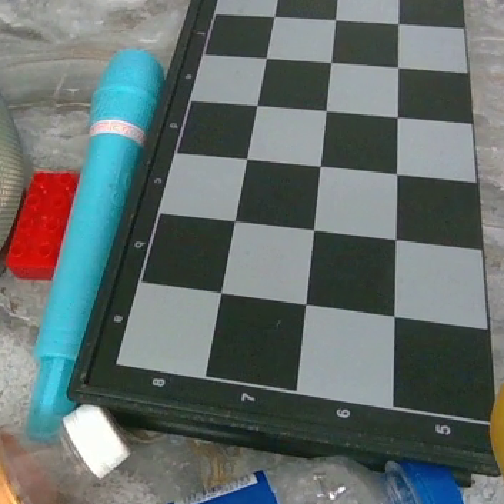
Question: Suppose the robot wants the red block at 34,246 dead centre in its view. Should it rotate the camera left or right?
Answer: left

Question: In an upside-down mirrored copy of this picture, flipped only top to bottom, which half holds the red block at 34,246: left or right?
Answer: left

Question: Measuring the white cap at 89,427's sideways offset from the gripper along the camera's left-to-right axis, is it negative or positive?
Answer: negative

